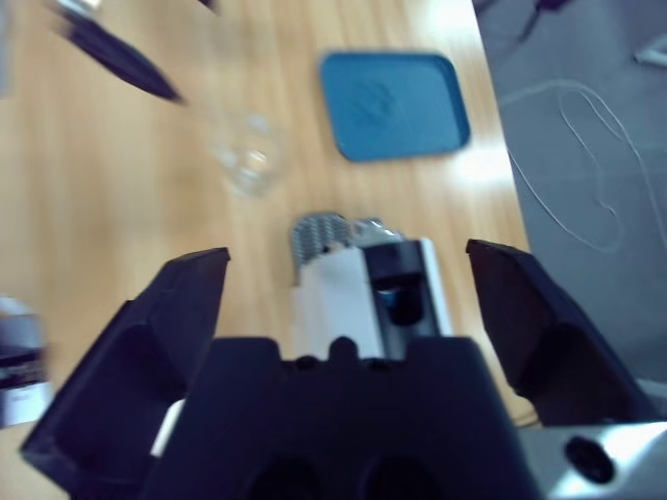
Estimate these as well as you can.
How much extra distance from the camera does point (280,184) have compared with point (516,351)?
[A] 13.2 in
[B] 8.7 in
A

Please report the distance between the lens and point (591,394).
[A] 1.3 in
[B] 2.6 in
B

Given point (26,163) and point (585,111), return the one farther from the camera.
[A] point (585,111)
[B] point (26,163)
A

